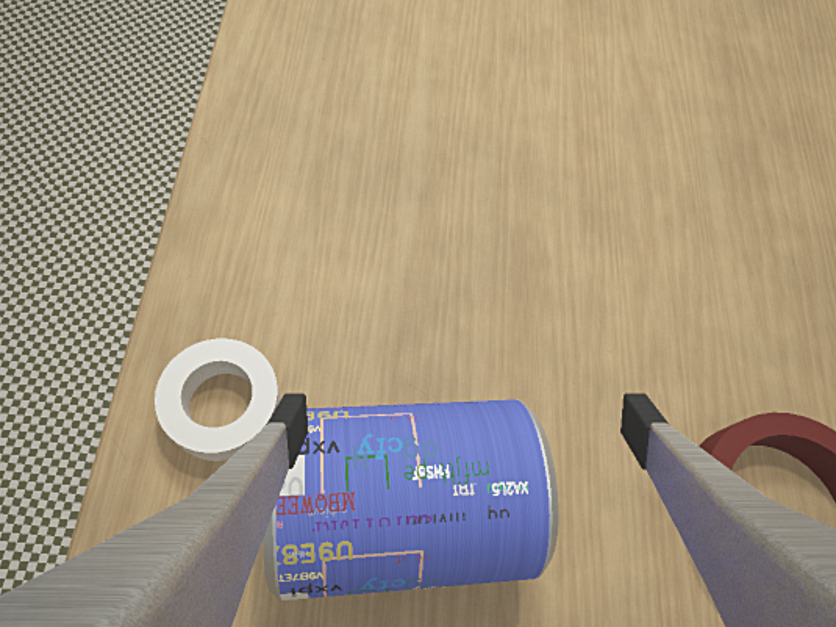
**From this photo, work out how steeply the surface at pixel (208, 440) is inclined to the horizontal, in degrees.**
Roughly 0°.

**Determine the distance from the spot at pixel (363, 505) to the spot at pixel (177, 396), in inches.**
Roughly 4.5 in.

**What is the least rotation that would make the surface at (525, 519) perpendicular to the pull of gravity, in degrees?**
Roughly 28°.

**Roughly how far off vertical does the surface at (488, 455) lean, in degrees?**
Roughly 79°.

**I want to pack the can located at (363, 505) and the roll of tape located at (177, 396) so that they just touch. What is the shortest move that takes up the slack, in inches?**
Roughly 0.4 in.

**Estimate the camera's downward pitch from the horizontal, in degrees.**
Roughly 65°.

